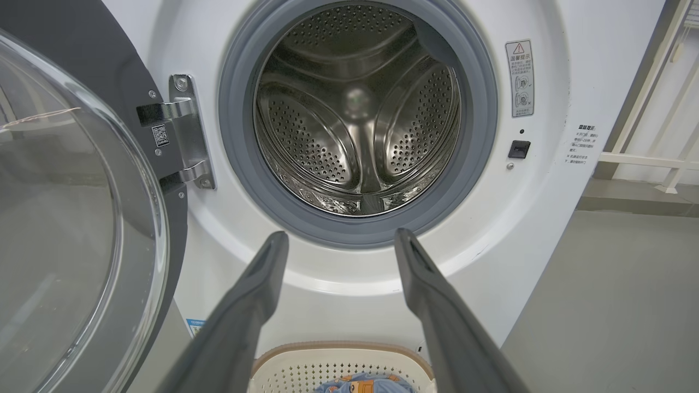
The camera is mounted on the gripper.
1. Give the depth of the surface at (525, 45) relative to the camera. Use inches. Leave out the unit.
10
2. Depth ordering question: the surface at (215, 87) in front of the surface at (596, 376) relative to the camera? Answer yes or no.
yes
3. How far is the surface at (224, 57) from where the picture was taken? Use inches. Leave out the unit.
11
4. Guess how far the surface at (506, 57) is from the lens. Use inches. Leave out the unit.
11
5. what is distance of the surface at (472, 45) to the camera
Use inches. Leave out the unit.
11
